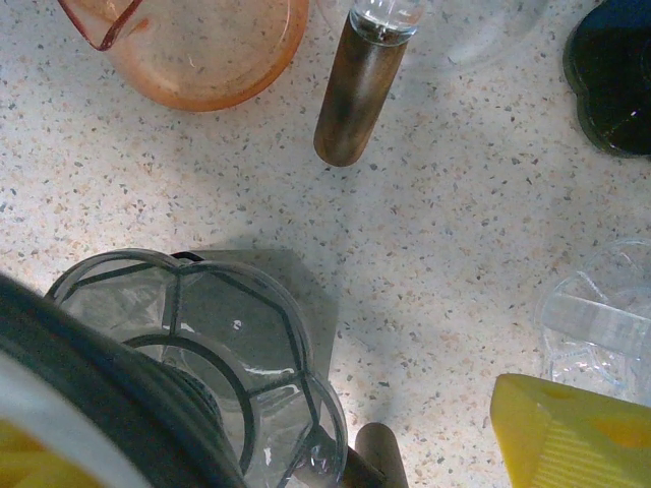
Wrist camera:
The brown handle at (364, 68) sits 124 mm from the camera.
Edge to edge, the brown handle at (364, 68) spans 20 mm.
